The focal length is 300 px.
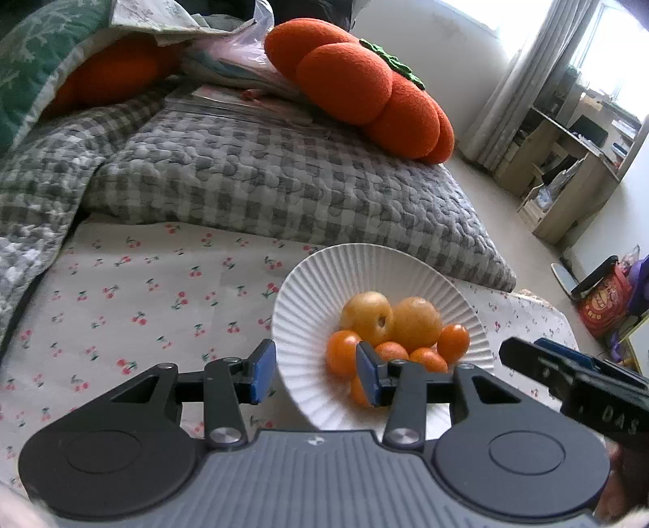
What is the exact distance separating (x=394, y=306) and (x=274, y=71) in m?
0.419

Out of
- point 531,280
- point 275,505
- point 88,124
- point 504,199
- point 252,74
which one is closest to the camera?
point 275,505

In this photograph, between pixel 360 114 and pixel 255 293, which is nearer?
pixel 255 293

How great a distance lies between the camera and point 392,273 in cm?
30.7

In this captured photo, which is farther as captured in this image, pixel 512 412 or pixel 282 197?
pixel 282 197

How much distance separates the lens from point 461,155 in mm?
2073

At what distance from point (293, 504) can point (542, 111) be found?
272.4 centimetres

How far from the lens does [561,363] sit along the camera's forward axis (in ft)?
0.376

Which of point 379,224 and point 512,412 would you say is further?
point 379,224

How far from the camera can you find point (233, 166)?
0.994 ft

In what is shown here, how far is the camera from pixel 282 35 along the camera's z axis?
33.3cm

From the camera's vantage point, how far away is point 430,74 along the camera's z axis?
1729mm

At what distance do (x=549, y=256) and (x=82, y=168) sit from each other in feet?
6.929

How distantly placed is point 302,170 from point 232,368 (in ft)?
0.902

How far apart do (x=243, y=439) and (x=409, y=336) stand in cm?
21.7

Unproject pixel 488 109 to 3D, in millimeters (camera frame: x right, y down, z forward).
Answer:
(1287, -1248, 1707)

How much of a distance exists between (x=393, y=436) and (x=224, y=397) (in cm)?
4.6

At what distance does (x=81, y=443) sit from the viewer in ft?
0.150

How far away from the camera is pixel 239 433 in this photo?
0.203ft

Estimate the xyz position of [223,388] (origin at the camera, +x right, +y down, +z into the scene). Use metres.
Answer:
(-0.027, 0.032, 0.081)

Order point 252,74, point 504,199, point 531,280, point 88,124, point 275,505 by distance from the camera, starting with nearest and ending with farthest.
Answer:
point 275,505 → point 88,124 → point 252,74 → point 531,280 → point 504,199

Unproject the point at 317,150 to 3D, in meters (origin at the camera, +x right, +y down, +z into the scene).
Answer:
(0.003, -0.164, 0.366)

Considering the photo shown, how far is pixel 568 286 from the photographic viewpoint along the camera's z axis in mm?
1268
